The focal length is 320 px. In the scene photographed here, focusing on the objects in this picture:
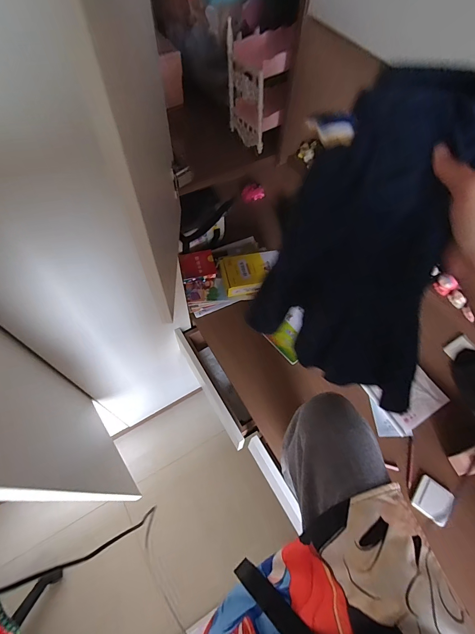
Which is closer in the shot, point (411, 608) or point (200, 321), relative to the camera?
point (411, 608)

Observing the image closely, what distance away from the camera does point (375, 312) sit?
361 millimetres

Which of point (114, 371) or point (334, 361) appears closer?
point (334, 361)

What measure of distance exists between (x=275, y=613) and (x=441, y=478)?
25.82 inches

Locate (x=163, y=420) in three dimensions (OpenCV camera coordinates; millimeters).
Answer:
(-447, 626, 1957)

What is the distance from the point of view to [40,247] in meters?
0.630

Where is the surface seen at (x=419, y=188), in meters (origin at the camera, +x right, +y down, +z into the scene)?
(0.166, -0.117, 0.296)

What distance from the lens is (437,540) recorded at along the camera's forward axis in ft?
2.639

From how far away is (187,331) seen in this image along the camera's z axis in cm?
112.3

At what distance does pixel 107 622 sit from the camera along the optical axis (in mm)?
1511

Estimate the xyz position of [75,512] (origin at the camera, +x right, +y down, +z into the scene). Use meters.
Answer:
(-0.774, 0.933, 1.551)

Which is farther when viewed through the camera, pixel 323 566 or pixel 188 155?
pixel 188 155

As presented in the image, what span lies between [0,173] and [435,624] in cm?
85.6

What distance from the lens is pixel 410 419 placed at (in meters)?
0.953

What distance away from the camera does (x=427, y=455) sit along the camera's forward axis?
895mm

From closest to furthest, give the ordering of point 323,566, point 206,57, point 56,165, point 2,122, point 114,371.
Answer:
point 323,566, point 2,122, point 56,165, point 206,57, point 114,371

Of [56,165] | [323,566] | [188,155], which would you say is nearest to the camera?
[323,566]

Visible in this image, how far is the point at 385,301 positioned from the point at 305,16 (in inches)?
19.48

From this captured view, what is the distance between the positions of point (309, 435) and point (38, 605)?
160.3 centimetres

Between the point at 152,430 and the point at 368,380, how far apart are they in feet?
5.829

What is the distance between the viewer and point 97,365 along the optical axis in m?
1.070

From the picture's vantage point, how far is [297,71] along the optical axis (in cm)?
58.5

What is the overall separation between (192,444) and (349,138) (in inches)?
78.07
